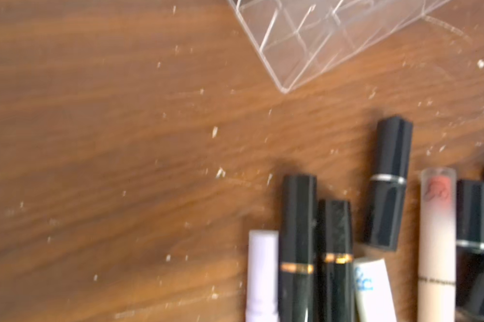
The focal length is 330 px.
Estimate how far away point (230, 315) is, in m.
0.19
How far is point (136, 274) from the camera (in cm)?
18.1
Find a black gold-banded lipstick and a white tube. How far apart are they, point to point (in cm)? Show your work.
Black gold-banded lipstick: at (297, 232), depth: about 18.1 cm
White tube: at (372, 280), depth: about 18.2 cm
Offset across the image: about 4.9 cm
Depth offset = 18.2 - 18.1 = 0.1 cm
Total distance = sqrt(offset across the image^2 + depth offset^2) = sqrt(4.9^2 + 0.1^2) = 4.9 cm
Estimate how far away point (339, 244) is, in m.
0.18
